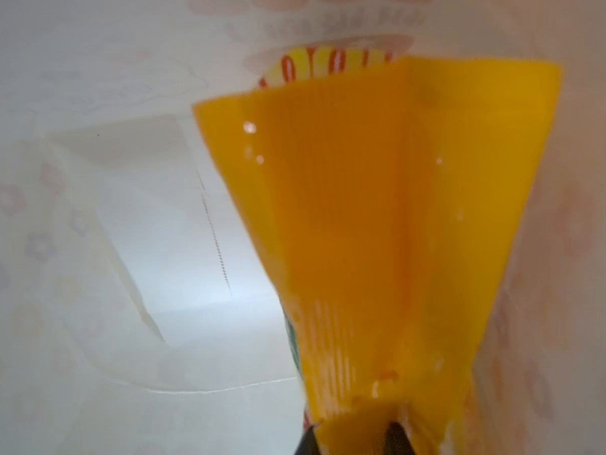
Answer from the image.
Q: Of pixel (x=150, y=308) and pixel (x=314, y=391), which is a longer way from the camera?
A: pixel (x=150, y=308)
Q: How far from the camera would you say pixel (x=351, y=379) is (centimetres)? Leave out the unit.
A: 8.2
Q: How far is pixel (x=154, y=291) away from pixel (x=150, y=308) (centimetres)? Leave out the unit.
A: 1.4
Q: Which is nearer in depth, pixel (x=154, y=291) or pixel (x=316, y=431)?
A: pixel (x=316, y=431)
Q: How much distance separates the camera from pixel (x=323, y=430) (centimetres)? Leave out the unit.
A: 8.3
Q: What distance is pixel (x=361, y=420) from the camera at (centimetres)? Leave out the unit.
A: 8.4
